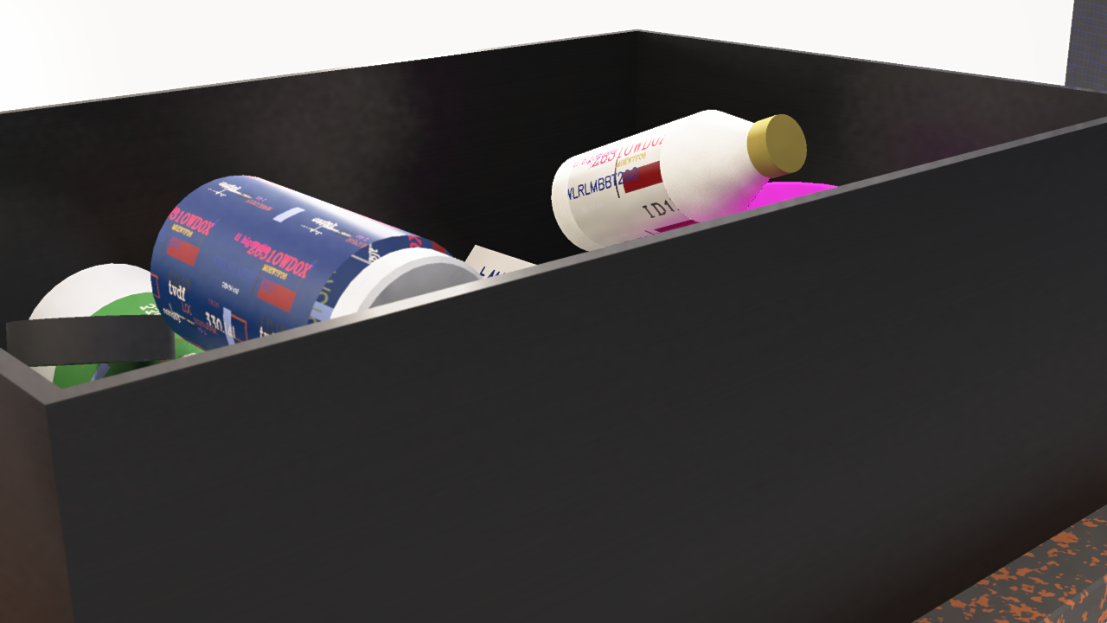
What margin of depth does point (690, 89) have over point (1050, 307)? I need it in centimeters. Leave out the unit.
29

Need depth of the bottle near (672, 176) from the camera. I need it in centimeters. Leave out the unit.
73

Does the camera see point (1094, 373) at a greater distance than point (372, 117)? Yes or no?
No

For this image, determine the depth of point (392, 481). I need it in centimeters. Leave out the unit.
42

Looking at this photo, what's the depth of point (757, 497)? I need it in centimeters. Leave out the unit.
55

